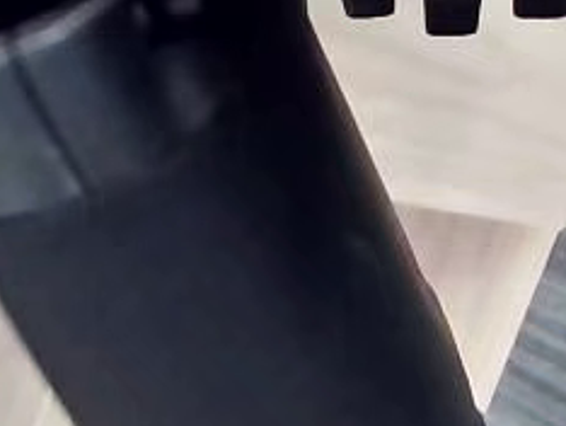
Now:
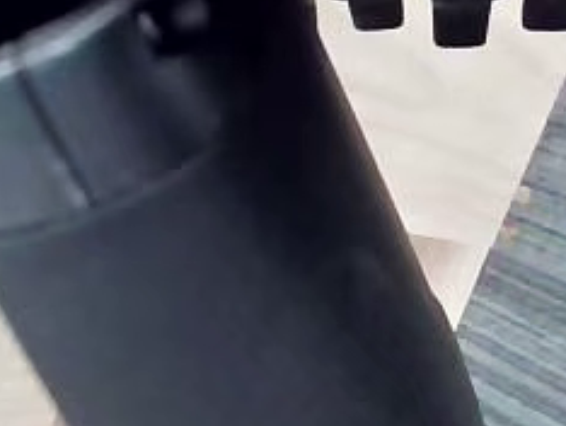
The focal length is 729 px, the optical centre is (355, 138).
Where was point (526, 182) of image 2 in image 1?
out of view
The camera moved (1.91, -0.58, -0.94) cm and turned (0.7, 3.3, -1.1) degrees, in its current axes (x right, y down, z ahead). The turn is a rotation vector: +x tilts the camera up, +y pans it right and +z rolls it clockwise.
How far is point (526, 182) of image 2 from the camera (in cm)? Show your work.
In image 1: out of view, so can't triangulate
Depth by eye ≈ 63.5 cm
